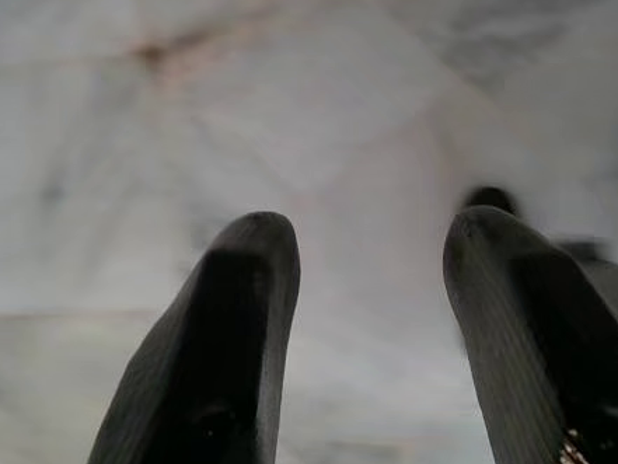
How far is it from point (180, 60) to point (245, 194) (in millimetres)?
194

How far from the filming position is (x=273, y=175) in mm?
662

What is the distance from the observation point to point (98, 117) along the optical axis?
734 mm

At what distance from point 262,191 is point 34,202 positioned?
32.0cm

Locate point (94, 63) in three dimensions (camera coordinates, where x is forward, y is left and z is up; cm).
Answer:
(73.4, 27.8, 21.9)

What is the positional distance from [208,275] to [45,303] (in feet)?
2.517

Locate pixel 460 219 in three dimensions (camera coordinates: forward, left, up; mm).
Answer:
(101, -27, 2)

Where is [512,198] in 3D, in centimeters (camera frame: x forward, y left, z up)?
(61.0, -22.0, 3.7)

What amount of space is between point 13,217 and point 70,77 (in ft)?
0.658

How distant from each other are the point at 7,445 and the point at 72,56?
521 millimetres

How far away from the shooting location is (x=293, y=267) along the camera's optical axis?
0.339ft

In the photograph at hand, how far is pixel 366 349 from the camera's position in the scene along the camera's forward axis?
0.648m

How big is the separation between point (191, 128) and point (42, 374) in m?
0.382

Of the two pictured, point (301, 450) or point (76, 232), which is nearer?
point (301, 450)

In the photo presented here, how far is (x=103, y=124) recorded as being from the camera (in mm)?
733

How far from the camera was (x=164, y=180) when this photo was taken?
70.9 cm

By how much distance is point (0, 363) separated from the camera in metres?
0.783

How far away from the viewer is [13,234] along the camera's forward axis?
2.518 feet

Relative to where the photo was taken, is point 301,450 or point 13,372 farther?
point 13,372

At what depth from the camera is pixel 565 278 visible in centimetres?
6.8
